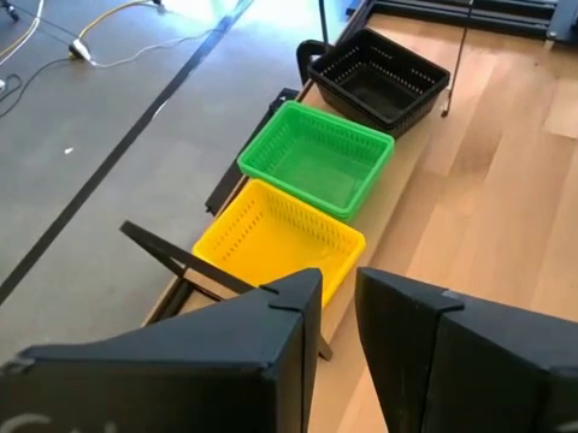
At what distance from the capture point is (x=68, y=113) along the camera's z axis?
203.2 cm

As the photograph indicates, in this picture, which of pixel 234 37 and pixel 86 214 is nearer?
pixel 86 214

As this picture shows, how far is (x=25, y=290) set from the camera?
1.52 metres

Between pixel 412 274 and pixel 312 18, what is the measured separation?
6.495 feet

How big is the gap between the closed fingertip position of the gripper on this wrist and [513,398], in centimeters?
7.0

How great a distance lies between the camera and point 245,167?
476 millimetres

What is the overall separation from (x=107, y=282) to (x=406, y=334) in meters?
1.58

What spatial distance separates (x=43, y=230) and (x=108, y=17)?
152.4cm

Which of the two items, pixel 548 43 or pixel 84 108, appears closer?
pixel 548 43

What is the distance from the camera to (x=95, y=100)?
6.714 ft

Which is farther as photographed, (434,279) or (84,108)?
(84,108)

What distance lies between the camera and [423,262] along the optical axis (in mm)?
485

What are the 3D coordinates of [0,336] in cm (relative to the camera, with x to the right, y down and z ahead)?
(-105.1, 43.8, 144.0)

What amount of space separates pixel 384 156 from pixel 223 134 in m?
1.41

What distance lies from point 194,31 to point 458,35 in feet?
6.18

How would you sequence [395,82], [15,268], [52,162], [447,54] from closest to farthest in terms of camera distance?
[395,82] < [447,54] < [15,268] < [52,162]

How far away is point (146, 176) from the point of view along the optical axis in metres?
1.71

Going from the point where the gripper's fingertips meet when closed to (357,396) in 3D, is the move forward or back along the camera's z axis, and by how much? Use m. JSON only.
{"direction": "forward", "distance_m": 0.315}

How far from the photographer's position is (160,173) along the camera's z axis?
170.3 cm

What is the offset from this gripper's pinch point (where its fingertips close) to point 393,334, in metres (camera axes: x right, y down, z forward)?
(0.007, 0.003, -0.033)

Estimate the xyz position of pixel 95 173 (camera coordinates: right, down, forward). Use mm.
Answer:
(-866, -192, 1774)

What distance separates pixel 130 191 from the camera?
1682 millimetres

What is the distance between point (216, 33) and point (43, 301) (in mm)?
1592

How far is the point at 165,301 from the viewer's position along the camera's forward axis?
51.7 centimetres

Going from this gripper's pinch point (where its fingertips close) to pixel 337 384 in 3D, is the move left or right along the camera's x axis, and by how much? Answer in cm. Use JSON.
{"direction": "right", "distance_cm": 4.1}

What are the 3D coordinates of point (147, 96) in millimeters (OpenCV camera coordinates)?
(-713, -605, 1994)

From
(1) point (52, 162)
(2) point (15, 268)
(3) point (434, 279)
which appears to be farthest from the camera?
(1) point (52, 162)
